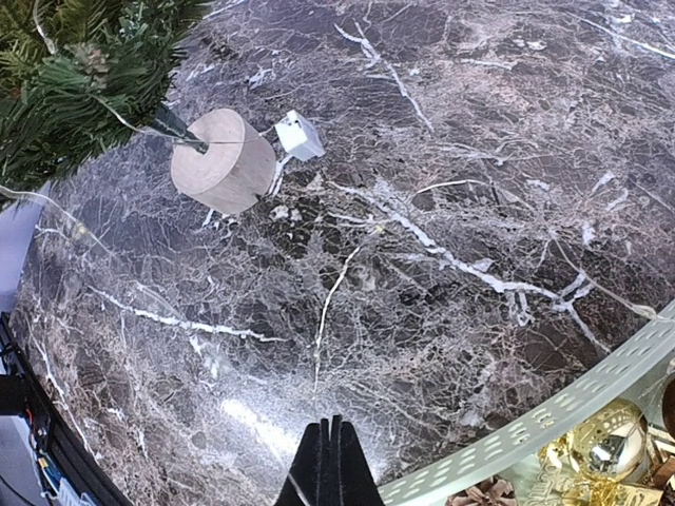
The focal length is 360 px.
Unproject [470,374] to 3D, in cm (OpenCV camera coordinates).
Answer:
(8.7, 7.4, 20.0)

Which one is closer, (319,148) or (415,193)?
(415,193)

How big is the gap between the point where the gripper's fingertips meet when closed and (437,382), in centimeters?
13.4

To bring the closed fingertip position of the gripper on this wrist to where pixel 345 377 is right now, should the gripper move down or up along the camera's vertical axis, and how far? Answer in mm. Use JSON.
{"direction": "down", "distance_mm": 30}

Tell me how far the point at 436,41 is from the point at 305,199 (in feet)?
0.590

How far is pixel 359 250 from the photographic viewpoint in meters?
0.248

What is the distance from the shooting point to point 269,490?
0.745 ft

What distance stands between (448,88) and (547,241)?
13.9 cm

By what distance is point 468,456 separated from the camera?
0.159 m

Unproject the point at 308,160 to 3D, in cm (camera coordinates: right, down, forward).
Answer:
(-1.6, -7.4, 28.2)

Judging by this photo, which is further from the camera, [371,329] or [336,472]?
[371,329]

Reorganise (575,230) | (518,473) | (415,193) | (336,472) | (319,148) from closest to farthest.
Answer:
(336,472)
(518,473)
(575,230)
(415,193)
(319,148)

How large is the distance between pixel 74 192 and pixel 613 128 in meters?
0.629

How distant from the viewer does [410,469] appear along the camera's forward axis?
19.7cm

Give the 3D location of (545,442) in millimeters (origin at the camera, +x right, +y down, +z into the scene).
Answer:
(84, 72, 108)

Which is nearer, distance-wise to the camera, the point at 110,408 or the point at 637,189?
the point at 637,189

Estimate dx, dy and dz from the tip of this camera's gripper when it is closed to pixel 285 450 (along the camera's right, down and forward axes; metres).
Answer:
(-0.031, 0.089, 0.137)

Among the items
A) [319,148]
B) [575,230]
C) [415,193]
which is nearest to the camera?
[575,230]

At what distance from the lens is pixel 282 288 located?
264mm

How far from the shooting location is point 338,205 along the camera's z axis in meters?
0.263

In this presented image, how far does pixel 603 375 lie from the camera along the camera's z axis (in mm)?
138

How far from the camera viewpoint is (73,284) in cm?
38.3

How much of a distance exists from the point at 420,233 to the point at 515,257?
0.213ft

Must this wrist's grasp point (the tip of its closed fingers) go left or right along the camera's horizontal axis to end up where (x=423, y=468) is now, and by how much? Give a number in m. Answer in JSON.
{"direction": "right", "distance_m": 0.058}

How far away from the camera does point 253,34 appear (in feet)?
1.181

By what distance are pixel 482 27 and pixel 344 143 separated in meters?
0.165

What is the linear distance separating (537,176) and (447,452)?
188 millimetres
